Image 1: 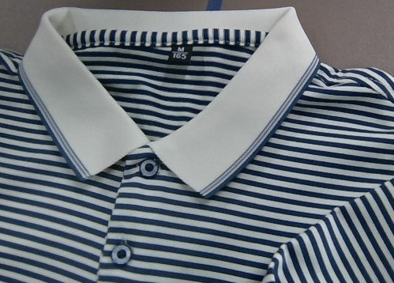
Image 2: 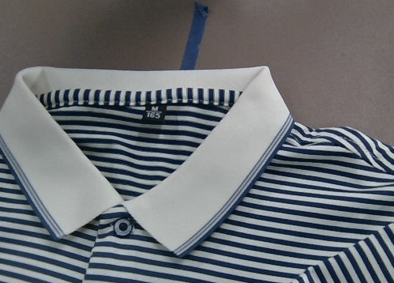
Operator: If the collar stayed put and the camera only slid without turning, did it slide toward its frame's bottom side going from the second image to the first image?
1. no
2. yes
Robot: 2. yes
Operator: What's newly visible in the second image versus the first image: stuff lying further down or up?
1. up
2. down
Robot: 1. up
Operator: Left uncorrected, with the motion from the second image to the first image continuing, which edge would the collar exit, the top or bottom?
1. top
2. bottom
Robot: 1. top
